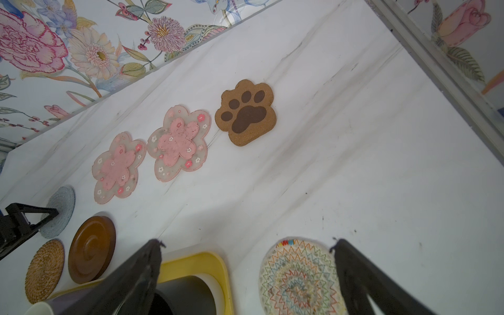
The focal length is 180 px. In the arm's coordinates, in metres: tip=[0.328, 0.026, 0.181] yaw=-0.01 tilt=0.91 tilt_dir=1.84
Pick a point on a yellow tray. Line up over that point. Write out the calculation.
Yellow tray: at (203, 263)
Going straight down, the gripper lands at: (284, 235)
Error right in the picture ~ -0.120 m
Error up in the picture ~ -0.034 m
Picture right, in the arm's axes = (cos(yaw), sin(yaw)) = (cos(-0.01), sin(-0.01)) = (1.000, -0.010)
Picture up, in the arm's axes = (-sin(yaw), cos(yaw)) = (0.010, 1.000)
Move = error right * picture right + error up * picture up = -0.120 * (1.000, -0.010) + (-0.034) * (0.010, 1.000) = (-0.120, -0.033) m
Goal = tip + move = (0.328, 0.026) + (-0.120, -0.033) = (0.208, -0.007) m
Distance to move = sqrt((-0.120)**2 + (-0.033)**2) = 0.124 m
Lined up already (within 0.02 m)? 0.124 >= 0.02, so no
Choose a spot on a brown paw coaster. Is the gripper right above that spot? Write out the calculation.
Brown paw coaster: at (245, 116)
Going straight down, the gripper lands at: (284, 235)
Error right in the picture ~ -0.051 m
Error up in the picture ~ 0.185 m
Picture right, in the arm's axes = (cos(yaw), sin(yaw)) = (cos(-0.01), sin(-0.01)) = (1.000, -0.010)
Picture up, in the arm's axes = (-sin(yaw), cos(yaw)) = (0.010, 1.000)
Move = error right * picture right + error up * picture up = -0.051 * (1.000, -0.010) + 0.185 * (0.010, 1.000) = (-0.049, 0.186) m
Goal = tip + move = (0.328, 0.026) + (-0.049, 0.186) = (0.279, 0.212) m
Distance to move = sqrt((-0.049)**2 + 0.186**2) = 0.192 m
Lined up (within 0.02 m)? 0.192 >= 0.02, so no
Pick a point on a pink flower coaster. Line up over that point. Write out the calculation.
Pink flower coaster: at (114, 171)
Going straight down, the gripper lands at: (284, 235)
Error right in the picture ~ -0.363 m
Error up in the picture ~ 0.121 m
Picture right, in the arm's axes = (cos(yaw), sin(yaw)) = (cos(-0.01), sin(-0.01)) = (1.000, -0.010)
Picture up, in the arm's axes = (-sin(yaw), cos(yaw)) = (0.010, 1.000)
Move = error right * picture right + error up * picture up = -0.363 * (1.000, -0.010) + 0.121 * (0.010, 1.000) = (-0.362, 0.125) m
Goal = tip + move = (0.328, 0.026) + (-0.362, 0.125) = (-0.034, 0.151) m
Distance to move = sqrt((-0.362)**2 + 0.125**2) = 0.383 m
Lined up already (within 0.02 m)? 0.383 >= 0.02, so no
